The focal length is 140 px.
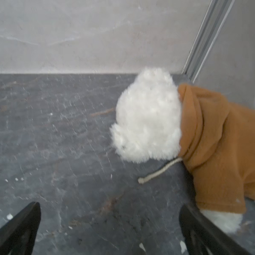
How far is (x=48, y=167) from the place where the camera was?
0.207 m

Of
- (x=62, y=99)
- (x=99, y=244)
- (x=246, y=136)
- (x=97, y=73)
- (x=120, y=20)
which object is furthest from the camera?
(x=97, y=73)

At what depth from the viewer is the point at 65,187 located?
0.631 feet

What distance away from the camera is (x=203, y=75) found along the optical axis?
471 millimetres

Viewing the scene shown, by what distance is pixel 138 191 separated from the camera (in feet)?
0.679

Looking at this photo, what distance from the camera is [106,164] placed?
0.225 m

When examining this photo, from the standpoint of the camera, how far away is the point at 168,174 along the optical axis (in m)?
0.230

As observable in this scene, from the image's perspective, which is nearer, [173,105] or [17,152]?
[173,105]

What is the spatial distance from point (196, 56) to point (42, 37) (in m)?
0.441

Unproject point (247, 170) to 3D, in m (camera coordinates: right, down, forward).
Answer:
(0.133, 0.045, 0.178)

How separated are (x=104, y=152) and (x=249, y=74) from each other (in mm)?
357

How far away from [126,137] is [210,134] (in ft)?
0.321

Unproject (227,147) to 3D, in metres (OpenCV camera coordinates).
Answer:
(0.112, 0.021, 0.178)

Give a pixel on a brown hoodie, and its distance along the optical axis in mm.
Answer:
[224, 143], 179 mm

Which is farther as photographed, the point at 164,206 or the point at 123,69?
the point at 123,69

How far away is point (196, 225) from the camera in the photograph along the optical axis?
0.285ft

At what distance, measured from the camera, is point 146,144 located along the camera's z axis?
19.2 centimetres

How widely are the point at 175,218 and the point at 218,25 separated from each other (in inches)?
17.72
